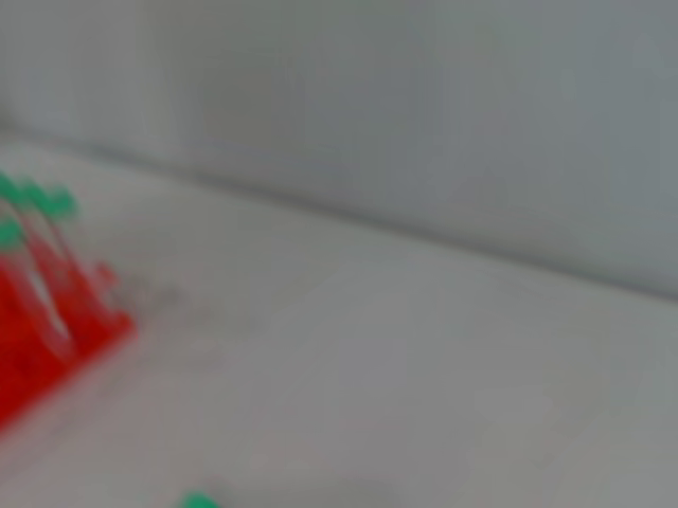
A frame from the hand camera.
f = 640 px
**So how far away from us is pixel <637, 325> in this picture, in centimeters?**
43.7

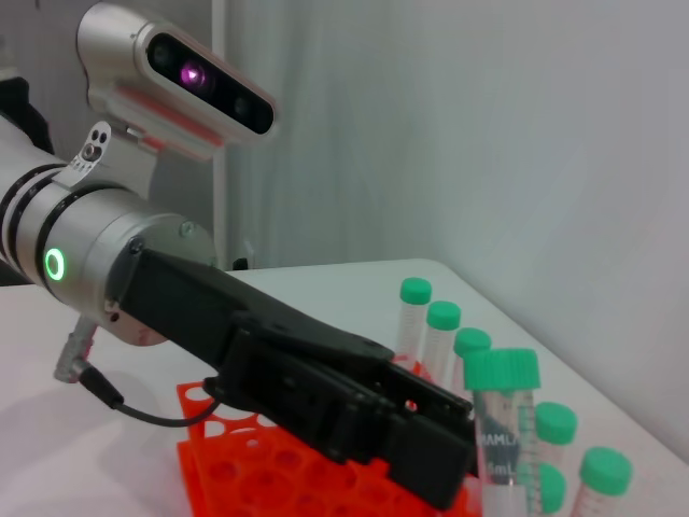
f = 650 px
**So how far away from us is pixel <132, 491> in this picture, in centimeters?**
41.5

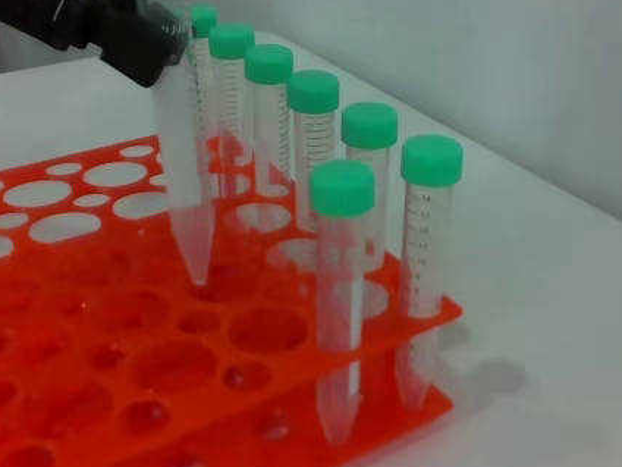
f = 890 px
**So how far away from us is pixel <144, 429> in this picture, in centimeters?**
29.0

